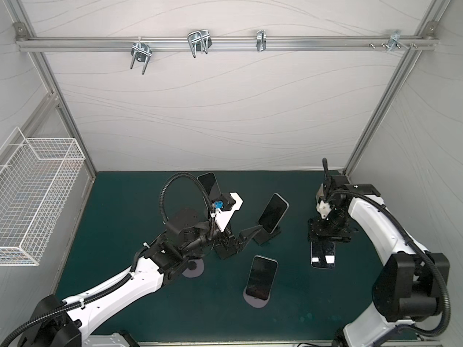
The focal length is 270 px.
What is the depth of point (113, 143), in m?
1.145
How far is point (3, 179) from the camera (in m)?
0.688
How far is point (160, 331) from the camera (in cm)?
80.8
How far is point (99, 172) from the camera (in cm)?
125.4
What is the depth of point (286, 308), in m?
0.848
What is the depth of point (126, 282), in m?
0.496
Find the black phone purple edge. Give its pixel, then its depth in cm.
(275, 205), 94.0 cm
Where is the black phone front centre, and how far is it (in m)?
(263, 278), 0.793 m
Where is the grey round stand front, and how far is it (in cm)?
(256, 302), 86.1 cm
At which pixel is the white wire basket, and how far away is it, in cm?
(8, 215), 69.3 cm
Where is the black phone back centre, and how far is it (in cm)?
(208, 183), 102.0 cm
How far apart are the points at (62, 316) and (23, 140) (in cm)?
55.6
